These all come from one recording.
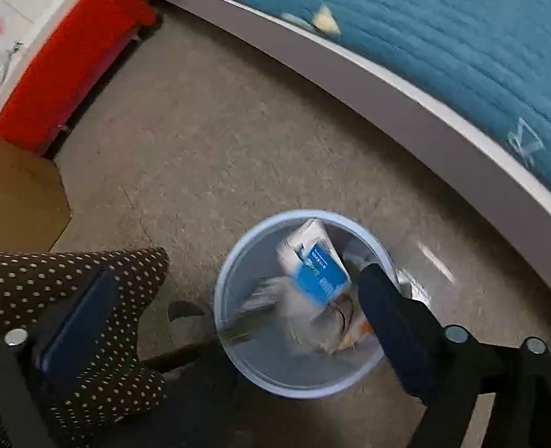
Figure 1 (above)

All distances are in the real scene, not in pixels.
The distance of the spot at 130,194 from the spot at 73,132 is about 21.9 inches.
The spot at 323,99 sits 29.0 inches from the camera.
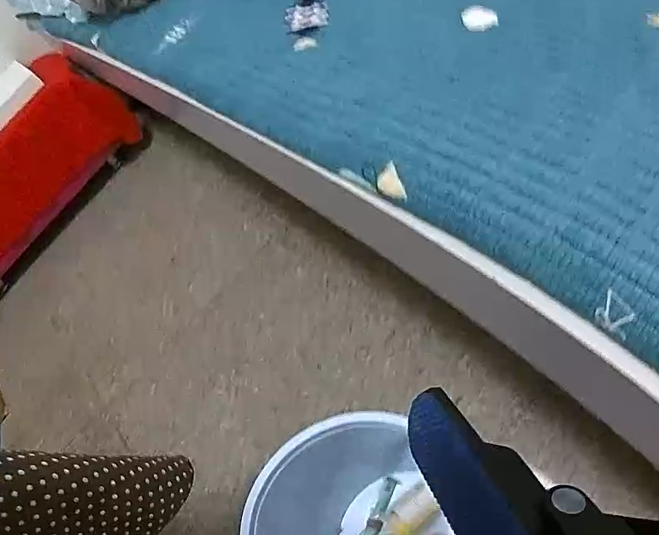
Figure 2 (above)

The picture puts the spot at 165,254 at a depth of 44.2 inches.
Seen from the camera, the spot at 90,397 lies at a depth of 38.9 inches.
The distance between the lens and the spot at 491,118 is 17.1 inches.
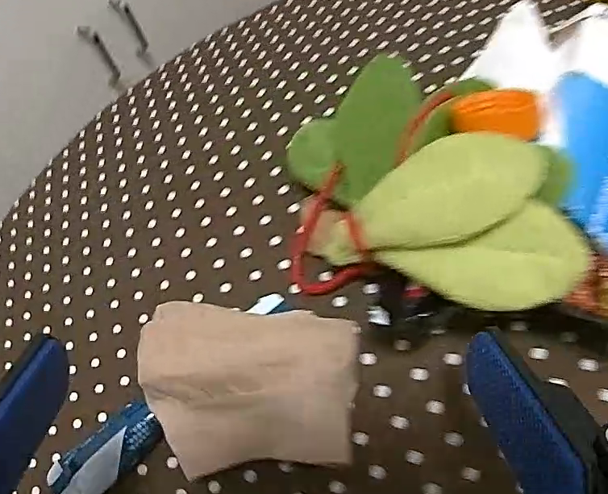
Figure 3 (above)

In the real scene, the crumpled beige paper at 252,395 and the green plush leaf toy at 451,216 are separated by 2.9 inches, point to point.
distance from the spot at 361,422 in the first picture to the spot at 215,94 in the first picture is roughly 36.7 inches
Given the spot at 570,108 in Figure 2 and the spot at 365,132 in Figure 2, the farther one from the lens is the spot at 365,132 in Figure 2.
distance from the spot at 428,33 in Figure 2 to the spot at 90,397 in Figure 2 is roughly 37.3 inches
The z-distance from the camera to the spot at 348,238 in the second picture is 38.0 inches.
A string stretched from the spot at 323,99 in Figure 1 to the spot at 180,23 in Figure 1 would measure 28.7 inches.
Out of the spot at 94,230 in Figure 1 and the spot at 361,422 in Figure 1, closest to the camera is the spot at 361,422 in Figure 1.
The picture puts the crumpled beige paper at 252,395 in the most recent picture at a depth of 5.1 inches.
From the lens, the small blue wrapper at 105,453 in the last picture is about 5.5 inches away.
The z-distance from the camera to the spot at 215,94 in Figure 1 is 34.6 inches.
